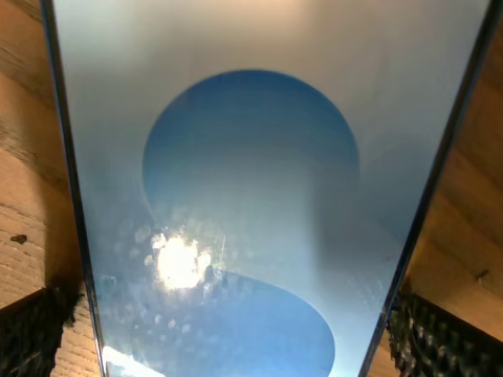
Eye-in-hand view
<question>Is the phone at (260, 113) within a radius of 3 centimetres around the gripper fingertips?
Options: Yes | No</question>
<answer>No</answer>
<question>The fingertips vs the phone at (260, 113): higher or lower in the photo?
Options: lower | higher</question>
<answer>lower</answer>
